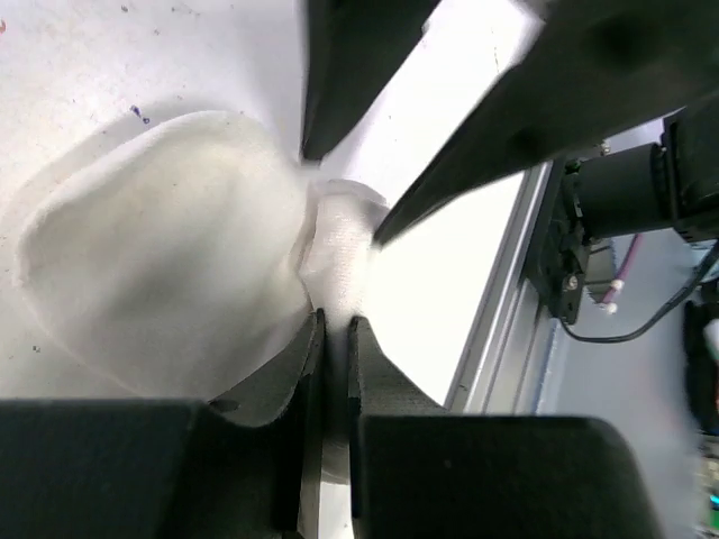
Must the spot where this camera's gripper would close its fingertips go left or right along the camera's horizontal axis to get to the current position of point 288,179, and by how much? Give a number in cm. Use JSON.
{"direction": "left", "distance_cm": 1.9}

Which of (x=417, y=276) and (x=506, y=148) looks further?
(x=417, y=276)

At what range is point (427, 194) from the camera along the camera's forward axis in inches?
4.46

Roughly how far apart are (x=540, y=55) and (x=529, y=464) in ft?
0.182

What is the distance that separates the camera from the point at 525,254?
11.63 inches

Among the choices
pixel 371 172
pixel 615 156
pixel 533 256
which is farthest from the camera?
pixel 615 156

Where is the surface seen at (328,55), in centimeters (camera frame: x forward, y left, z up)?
(10.8, 0.7, 5.4)

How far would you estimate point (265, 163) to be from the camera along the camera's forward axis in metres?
0.152

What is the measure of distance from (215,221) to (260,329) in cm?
3.9

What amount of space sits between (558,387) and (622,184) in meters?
0.149

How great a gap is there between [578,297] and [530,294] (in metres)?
0.059

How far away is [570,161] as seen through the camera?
0.339 m

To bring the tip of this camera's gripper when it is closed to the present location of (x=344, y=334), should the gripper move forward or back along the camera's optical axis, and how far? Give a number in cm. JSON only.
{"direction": "back", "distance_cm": 2.0}

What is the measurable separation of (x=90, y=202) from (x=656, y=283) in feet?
1.946

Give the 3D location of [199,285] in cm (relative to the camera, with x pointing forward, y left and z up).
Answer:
(13.5, 4.9, -0.4)

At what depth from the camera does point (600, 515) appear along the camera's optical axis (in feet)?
0.095

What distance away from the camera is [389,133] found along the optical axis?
21.5 cm

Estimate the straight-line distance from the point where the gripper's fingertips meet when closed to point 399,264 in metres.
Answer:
0.067

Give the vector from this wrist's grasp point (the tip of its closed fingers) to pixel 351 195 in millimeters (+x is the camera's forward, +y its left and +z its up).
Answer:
(5, -4, 44)

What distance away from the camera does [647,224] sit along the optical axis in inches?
12.03

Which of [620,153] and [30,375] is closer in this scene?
[30,375]

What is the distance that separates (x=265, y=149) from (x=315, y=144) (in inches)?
0.80

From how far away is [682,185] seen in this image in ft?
0.900

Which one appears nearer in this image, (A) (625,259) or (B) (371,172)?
(B) (371,172)

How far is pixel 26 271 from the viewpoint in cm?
10.7

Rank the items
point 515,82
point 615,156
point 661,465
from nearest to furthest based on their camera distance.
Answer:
point 515,82
point 615,156
point 661,465

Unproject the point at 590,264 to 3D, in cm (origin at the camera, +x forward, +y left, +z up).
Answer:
(38.4, -20.5, 0.7)
